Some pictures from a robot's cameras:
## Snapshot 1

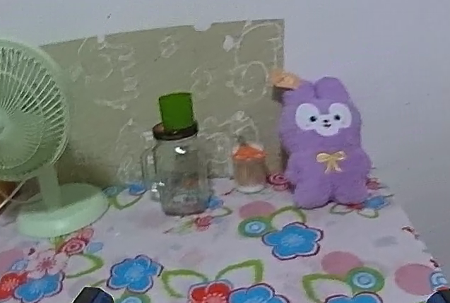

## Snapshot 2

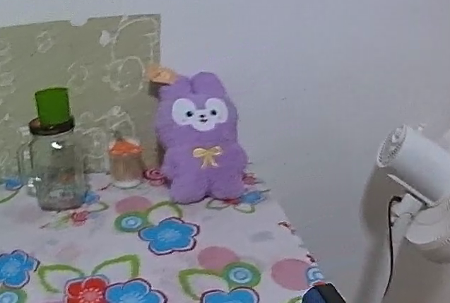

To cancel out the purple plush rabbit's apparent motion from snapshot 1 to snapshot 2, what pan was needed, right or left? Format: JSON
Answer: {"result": "left"}
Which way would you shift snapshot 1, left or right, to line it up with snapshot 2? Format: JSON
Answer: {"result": "left"}
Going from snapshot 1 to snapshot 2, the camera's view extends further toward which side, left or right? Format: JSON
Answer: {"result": "right"}
